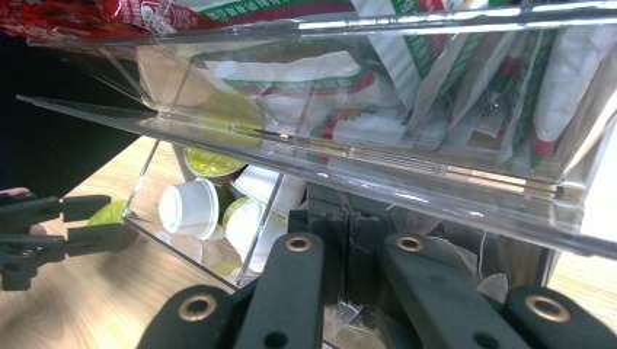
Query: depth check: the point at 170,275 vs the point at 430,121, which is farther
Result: point at 170,275
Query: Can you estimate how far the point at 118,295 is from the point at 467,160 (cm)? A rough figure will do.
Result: 31
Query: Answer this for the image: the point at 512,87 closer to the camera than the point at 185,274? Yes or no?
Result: yes
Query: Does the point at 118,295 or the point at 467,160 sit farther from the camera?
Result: point at 118,295
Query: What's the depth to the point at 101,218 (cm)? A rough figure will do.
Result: 31
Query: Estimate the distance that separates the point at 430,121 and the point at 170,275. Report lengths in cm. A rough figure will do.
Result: 27
